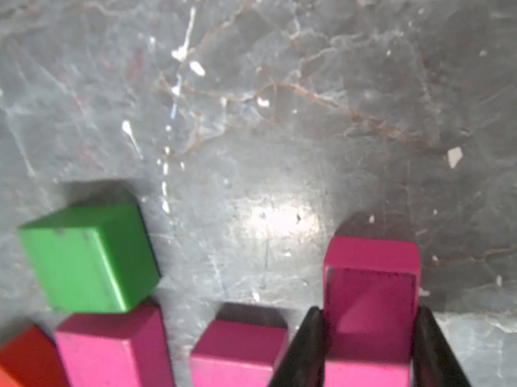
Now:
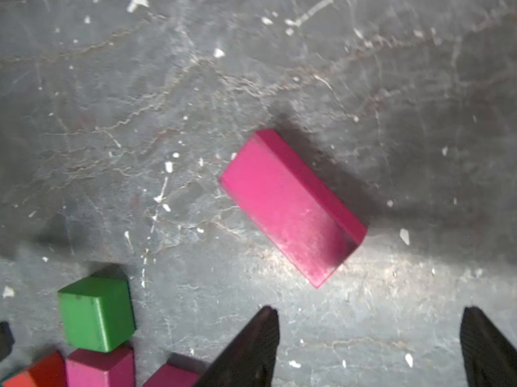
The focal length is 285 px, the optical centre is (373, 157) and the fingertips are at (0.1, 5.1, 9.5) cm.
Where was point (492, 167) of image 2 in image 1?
out of view
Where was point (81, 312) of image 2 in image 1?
[70, 256]
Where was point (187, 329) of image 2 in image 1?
[246, 266]
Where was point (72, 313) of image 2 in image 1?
[52, 260]
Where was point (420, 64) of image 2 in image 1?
out of view
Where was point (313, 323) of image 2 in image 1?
[456, 230]
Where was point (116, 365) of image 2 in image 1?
[140, 329]
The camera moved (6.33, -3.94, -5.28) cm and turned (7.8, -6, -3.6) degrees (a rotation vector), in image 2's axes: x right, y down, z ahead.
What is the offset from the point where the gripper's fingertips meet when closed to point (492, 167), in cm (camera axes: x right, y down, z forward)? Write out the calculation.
Same point in image 1: out of view, so can't triangulate
Depth ≈ 11.1 cm
Right of the camera = (x − centre x) × depth ÷ focal length = (492 − 373) × 11.1 ÷ 285 = 4.6 cm
Down from the camera = (y − centre y) × depth ÷ focal length = (167 − 157) × 11.1 ÷ 285 = 0.4 cm
Offset = (right, down, depth) − fingertips = (4.6, 0.4, 11.1) − (0.1, 5.1, 9.5) = (4.5, -4.7, 1.6) cm
Is that point where the fingertips would close? no
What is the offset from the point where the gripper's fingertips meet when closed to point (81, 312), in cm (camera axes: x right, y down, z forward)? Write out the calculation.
Same point in image 1: (70, 256)
Lens distortion: small, but non-square pixels can throw off triangulation
Depth ≈ 14.8 cm
Right of the camera ≈ -15.2 cm
Down from the camera ≈ 7.6 cm
Offset = (right, down, depth) − fingertips = (-15.2, 7.6, 14.8) − (0.1, 5.1, 9.5) = (-15.3, 2.5, 5.3) cm
Is that point where the fingertips would close? no
